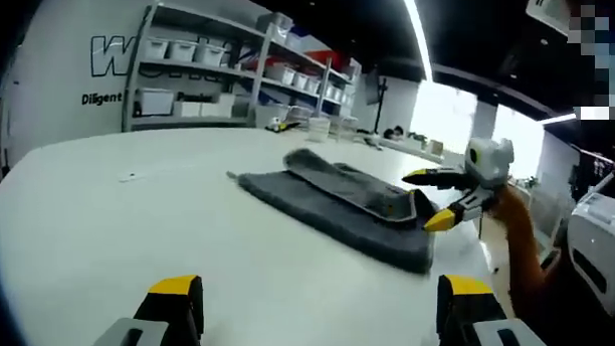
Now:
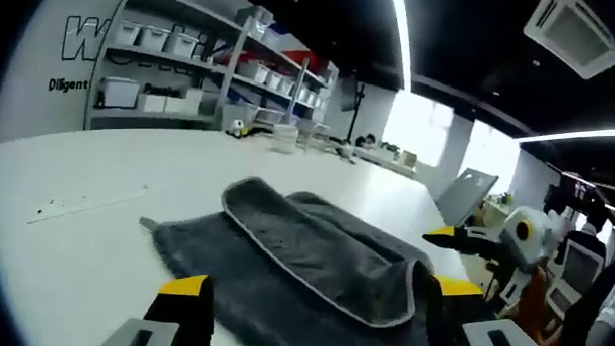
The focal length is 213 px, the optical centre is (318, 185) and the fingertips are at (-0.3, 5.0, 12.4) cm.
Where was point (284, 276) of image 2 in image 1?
[331, 196]
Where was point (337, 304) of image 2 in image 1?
[365, 208]
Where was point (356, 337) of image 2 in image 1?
[378, 225]
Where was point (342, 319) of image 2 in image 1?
[369, 216]
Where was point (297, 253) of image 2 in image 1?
[338, 187]
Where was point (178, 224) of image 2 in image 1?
[254, 174]
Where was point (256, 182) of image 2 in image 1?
[306, 151]
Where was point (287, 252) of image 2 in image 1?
[332, 187]
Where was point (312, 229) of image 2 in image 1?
[347, 178]
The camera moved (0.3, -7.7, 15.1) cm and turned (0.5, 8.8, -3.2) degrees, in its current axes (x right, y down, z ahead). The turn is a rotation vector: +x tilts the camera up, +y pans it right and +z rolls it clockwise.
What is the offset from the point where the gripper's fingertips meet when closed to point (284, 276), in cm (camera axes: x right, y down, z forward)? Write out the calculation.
Match in image 1: (331, 196)
Lens distortion: too large to triangulate
Estimated depth ~ 22.5 cm
Right of the camera ~ -3.8 cm
Down from the camera ~ 10.3 cm
Offset = (right, down, depth) - fingertips = (-3.8, 10.3, 22.5) - (-0.3, 5.0, 12.4) = (-3.5, 5.3, 10.1) cm
Would the fingertips close on that exact spot? no
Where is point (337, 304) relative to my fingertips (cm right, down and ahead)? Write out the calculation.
Match in image 1: (365, 208)
Lens distortion: too large to triangulate
Estimated depth ~ 19.7 cm
Right of the camera ~ 1.9 cm
Down from the camera ~ 12.4 cm
Offset = (right, down, depth) - fingertips = (1.9, 12.4, 19.7) - (-0.3, 5.0, 12.4) = (2.2, 7.4, 7.3) cm
Would the fingertips close on that exact spot? no
